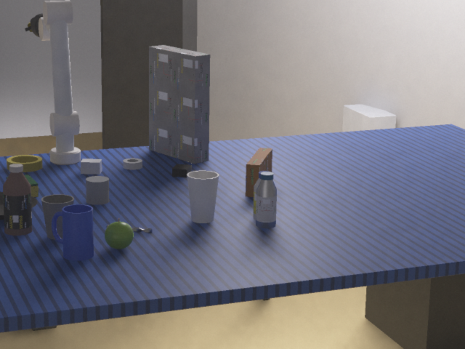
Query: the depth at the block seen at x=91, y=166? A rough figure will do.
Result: 3.0 meters
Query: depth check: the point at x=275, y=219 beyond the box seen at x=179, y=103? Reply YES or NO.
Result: NO
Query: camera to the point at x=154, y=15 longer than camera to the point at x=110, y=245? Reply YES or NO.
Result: YES
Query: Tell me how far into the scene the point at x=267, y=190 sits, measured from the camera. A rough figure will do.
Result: 2.6 meters
